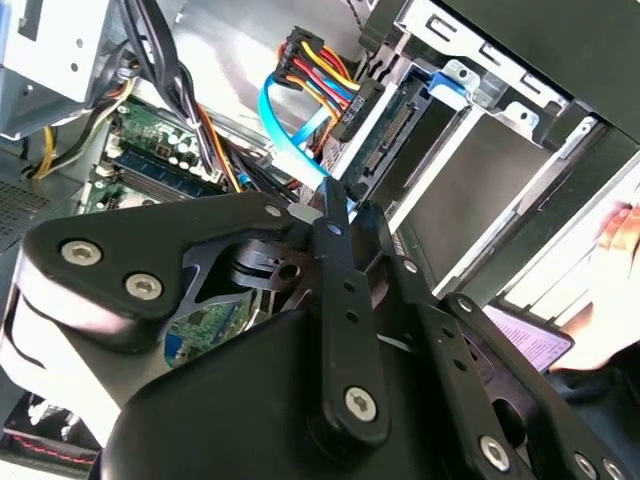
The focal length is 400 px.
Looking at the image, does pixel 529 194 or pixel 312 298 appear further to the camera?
pixel 529 194

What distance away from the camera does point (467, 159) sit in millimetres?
286

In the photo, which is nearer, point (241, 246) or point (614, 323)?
point (241, 246)

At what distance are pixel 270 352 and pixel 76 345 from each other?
1.28 inches

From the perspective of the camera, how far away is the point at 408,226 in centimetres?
33.1

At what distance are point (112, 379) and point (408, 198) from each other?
16.6 cm

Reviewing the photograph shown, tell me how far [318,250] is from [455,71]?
113mm

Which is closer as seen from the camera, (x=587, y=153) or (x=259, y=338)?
(x=259, y=338)

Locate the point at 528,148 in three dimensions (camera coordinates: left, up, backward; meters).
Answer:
(-0.116, 0.049, -0.217)

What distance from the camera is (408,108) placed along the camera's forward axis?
183mm

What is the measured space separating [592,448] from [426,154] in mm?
140

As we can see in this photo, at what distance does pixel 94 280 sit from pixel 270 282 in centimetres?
5.2

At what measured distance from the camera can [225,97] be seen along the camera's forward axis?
0.326m

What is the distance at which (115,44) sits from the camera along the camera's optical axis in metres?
0.230

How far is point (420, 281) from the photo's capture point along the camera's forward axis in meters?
0.118

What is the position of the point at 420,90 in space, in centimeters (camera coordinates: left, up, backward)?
(-4.6, 6.6, -17.7)

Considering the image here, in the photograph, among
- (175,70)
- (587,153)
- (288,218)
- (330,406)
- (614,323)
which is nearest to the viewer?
(330,406)

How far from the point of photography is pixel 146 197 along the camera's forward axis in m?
0.351

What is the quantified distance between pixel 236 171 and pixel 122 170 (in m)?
0.107

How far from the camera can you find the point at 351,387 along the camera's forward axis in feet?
0.216

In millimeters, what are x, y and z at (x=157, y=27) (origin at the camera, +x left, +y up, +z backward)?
(77, 101, -188)

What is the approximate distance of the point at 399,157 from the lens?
7.63 inches

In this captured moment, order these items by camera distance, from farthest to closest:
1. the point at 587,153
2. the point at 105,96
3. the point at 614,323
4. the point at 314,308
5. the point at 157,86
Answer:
the point at 614,323, the point at 105,96, the point at 157,86, the point at 587,153, the point at 314,308
